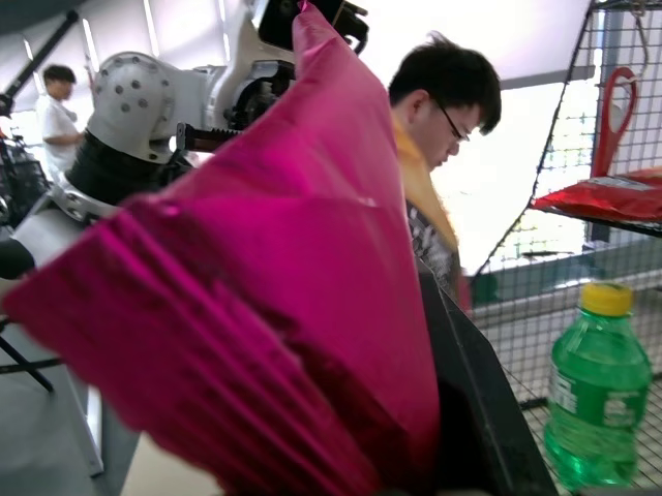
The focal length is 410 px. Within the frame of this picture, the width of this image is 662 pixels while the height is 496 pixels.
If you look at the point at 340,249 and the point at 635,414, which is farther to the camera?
the point at 635,414

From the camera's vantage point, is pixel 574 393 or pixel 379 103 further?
pixel 574 393

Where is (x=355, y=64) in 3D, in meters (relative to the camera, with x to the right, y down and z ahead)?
(0.006, -0.037, 0.082)

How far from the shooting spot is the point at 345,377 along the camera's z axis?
0.169ft

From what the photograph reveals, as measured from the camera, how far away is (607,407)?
0.278 m

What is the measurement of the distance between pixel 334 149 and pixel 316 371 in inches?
1.30

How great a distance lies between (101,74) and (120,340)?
26.6cm

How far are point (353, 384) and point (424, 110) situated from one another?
2.820 ft

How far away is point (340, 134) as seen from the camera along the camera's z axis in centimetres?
6.5

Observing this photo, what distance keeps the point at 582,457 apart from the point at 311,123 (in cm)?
35.0

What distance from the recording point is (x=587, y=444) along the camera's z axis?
29.1 centimetres

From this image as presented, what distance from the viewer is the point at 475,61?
82.6 centimetres

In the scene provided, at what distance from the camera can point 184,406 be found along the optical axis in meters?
0.046

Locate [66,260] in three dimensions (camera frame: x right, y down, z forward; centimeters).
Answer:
(-2.7, 0.1, 4.2)

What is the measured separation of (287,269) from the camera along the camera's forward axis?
50 mm

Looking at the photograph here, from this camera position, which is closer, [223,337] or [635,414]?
[223,337]

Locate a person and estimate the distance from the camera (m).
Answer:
[445, 103], 0.835 m

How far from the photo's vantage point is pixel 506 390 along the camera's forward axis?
0.063 meters
